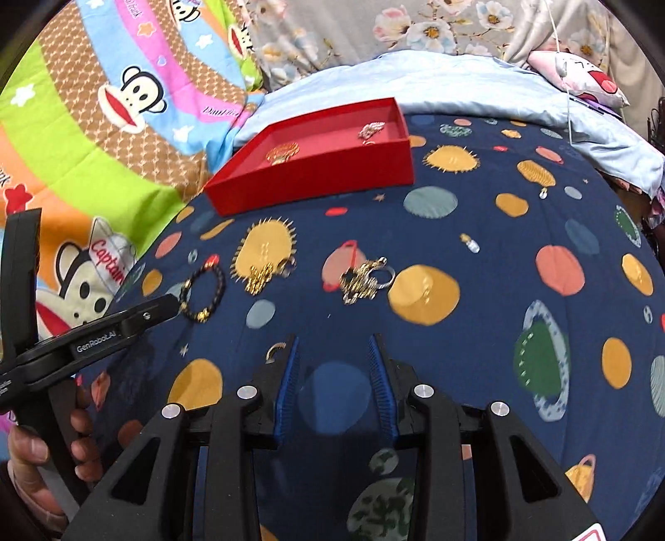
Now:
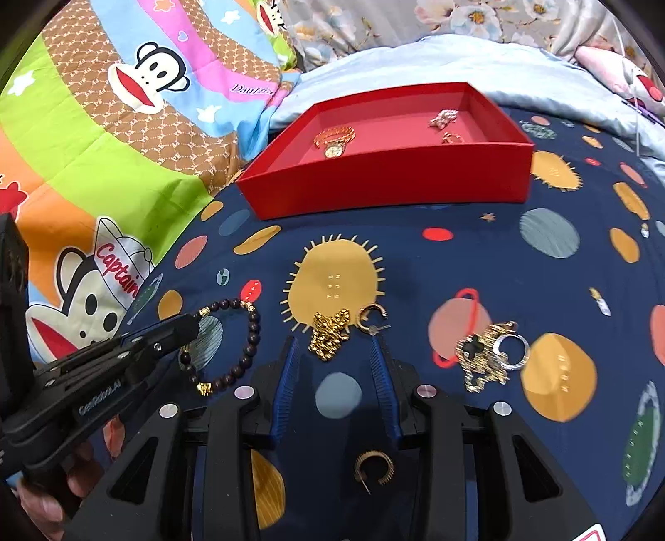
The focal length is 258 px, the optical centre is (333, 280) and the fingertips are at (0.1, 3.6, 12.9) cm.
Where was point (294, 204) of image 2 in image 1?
[246, 204]
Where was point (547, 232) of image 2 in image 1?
[427, 202]
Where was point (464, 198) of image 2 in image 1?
[367, 186]
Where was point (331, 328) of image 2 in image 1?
[260, 275]
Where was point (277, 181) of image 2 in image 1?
[235, 187]
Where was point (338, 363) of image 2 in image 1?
[262, 295]
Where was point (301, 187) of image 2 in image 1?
[252, 189]
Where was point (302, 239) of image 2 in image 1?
[247, 224]
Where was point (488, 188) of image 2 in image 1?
[385, 177]
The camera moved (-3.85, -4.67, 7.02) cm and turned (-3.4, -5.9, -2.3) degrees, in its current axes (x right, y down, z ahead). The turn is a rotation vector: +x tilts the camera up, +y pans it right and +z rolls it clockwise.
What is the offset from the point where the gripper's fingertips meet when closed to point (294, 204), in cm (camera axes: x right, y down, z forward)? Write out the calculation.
Match in image 1: (246, 204)
Lens distortion: too large to triangulate
Depth ~ 21.5 cm
Right of the camera ~ -3.5 cm
Down from the camera ~ -6.5 cm
From the fingertips = (right, down, depth) - fingertips = (-3.5, -6.5, 21.5) - (0.1, 3.6, 12.9) = (-3.6, -10.1, 8.6) cm
Is that point where the fingertips would close? no
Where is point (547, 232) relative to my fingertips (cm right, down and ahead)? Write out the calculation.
Match in image 1: (427, 202)
Lens distortion: too large to triangulate
Depth ~ 13.2 cm
Right of the camera ~ 14.9 cm
Down from the camera ~ -3.3 cm
From the fingertips = (right, down, depth) - fingertips = (14.9, -3.3, 13.2) - (0.1, 3.6, 12.9) = (14.8, -6.9, 0.3) cm
Is that point where the fingertips would close? no
